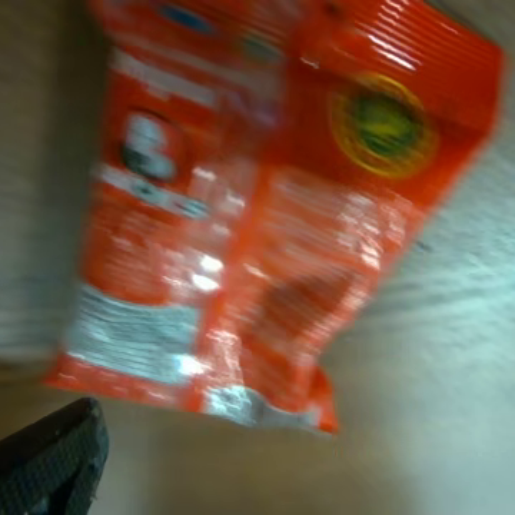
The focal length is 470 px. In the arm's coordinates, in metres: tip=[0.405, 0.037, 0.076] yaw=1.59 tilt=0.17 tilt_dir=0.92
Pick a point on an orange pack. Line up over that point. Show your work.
Orange pack: at (301, 113)
Spot straight below the gripper: (306, 289)
Offset right in the image ≈ 0.000 m
Offset up in the image ≈ 0.050 m
Image right, in the arm's axes = (cos(yaw), sin(yaw)) = (cos(1.59), sin(1.59)) = (-0.019, 1.000)
Image up, in the arm's axes = (-sin(yaw), cos(yaw)) = (-1.000, -0.019)
Move = offset right × image right + offset up × image up = 0.000 × (-0.019, 1.000) + 0.050 × (-1.000, -0.019) = (-0.050, -0.001) m
Target = tip + move = (0.405, 0.037) + (-0.050, -0.001) = (0.355, 0.036) m
Distance to move = √((-0.050)² + (-0.001)²) = 0.050 m
Lined up already (within 0.02 m)? 0.050 ≥ 0.02, so no
